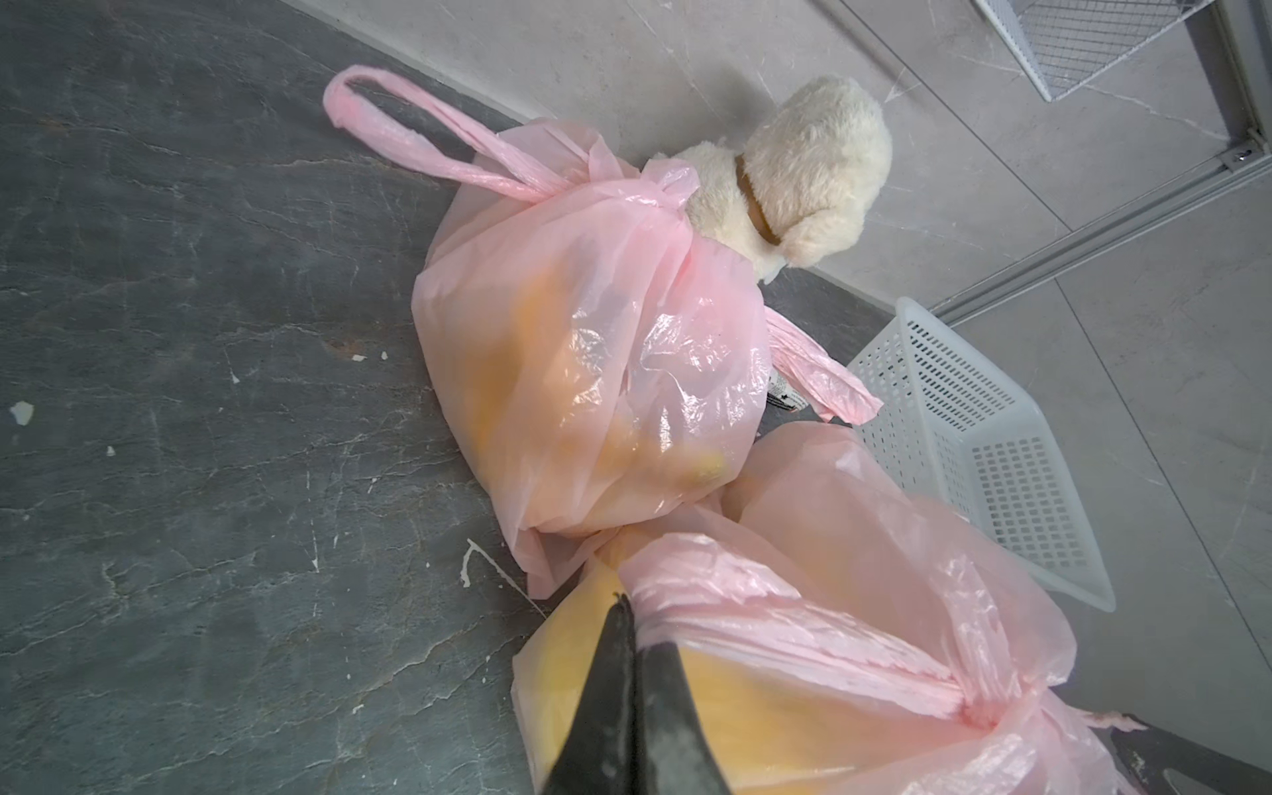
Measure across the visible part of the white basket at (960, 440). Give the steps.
Actual size ≈ 36.7 cm
Edges: (860, 354), (1098, 547)
Size in the image = √((1098 - 860)² + (547 - 354)²) = 306 px
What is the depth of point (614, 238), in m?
0.219
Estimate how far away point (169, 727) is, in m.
0.186
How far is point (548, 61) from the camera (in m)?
0.429
